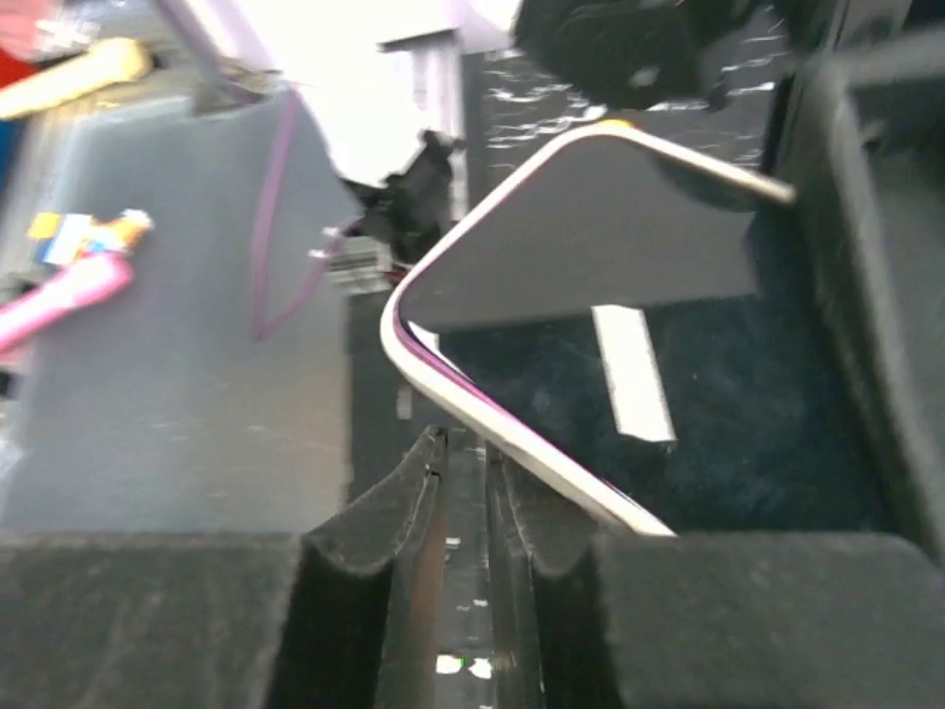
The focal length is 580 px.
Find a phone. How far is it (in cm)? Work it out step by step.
Pixel: (614, 321)
Edge pixels: (456, 414), (814, 304)
Span in pixels = √((814 - 456)² + (414 - 304)²) = 375 px
Physical span ≈ 6.6 cm
Depth = focal length × physical span / span in pixels = 580 × 6.6 / 375 = 10.2 cm
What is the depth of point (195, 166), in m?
0.700
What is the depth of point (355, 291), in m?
0.586
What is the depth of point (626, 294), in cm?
10.9
